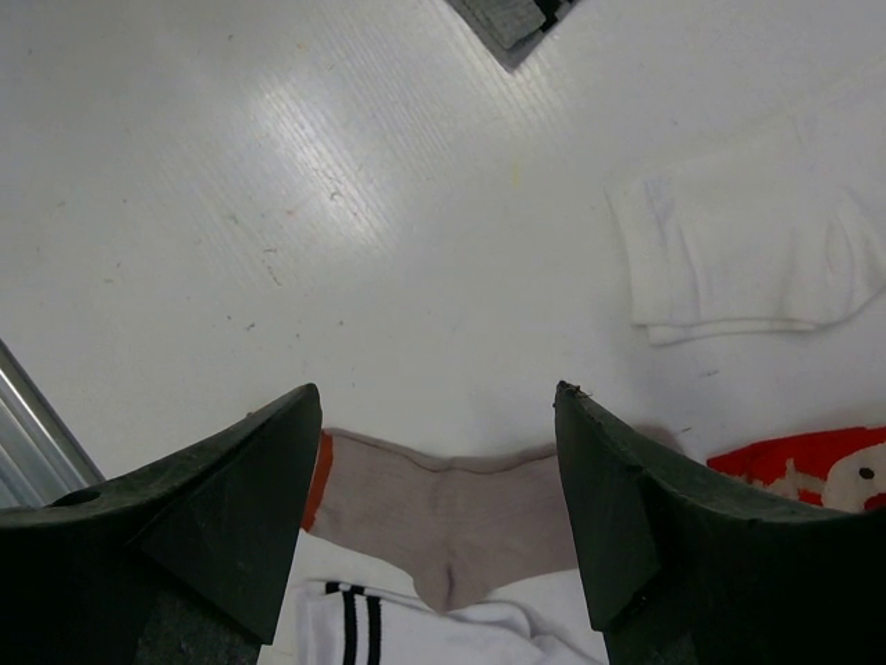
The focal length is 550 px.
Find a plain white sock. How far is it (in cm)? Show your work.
Pixel: (755, 234)
Edge pixels: (734, 139), (820, 325)
Apparent span = sqrt((820 - 734)**2 + (325 - 139)**2) = 205 px
Physical span ~ 10.3 cm
Distance from the camera = focal length * physical span / apparent span = 550 * 10.3 / 205 = 27.6 cm
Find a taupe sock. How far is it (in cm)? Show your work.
Pixel: (472, 525)
Edge pixels: (436, 609), (446, 459)
Apparent span = sqrt((446 - 436)**2 + (609 - 459)**2) = 150 px
Physical span ~ 9.9 cm
Distance from the camera = focal length * physical span / apparent span = 550 * 9.9 / 150 = 36.3 cm
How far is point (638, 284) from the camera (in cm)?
28.8
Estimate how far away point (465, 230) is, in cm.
30.8
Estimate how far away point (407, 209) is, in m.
0.313
